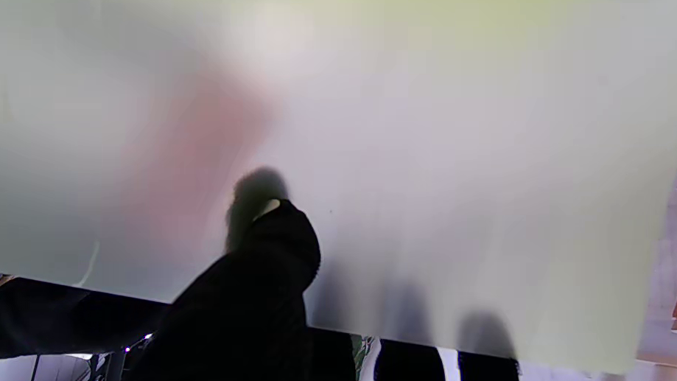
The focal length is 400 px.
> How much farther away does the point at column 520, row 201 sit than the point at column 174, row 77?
Approximately 2.2 centimeters.
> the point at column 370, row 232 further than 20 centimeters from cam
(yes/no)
No.
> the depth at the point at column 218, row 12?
Approximately 11.8 centimeters.
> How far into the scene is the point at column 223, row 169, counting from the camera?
Approximately 12.7 centimeters.
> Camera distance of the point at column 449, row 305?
Approximately 14.0 centimeters.
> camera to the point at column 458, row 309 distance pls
Approximately 14.1 centimeters.
